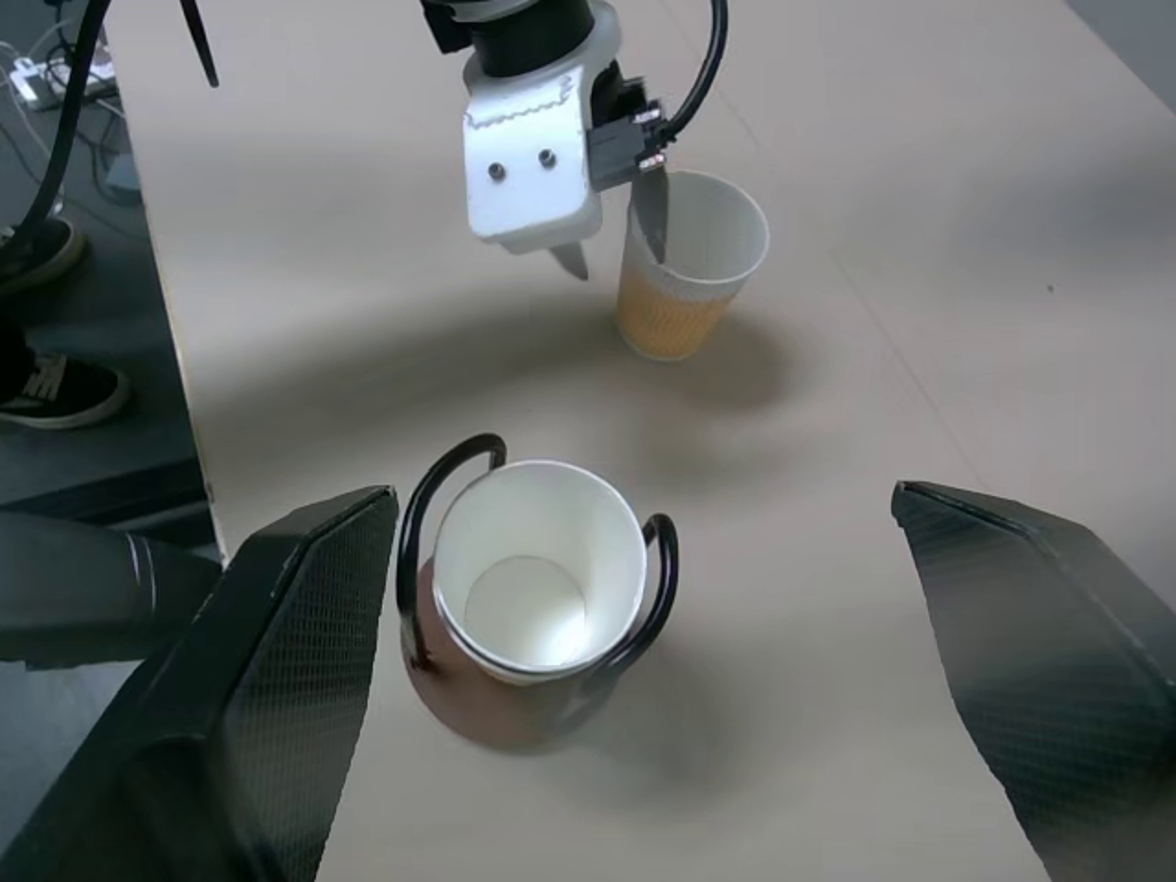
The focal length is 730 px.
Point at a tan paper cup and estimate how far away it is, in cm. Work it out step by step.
Pixel: (671, 304)
Edges: (623, 334), (731, 184)
Size in pixels = √((731 − 623)² + (334 − 184)²) = 185 px
Physical size ≈ 10.0 cm
Distance = focal length × physical size / size in pixels = 730 × 10.0 / 185 = 39.5 cm
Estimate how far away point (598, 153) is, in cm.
24.2
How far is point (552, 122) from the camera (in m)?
0.241
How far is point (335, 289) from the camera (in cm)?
42.0
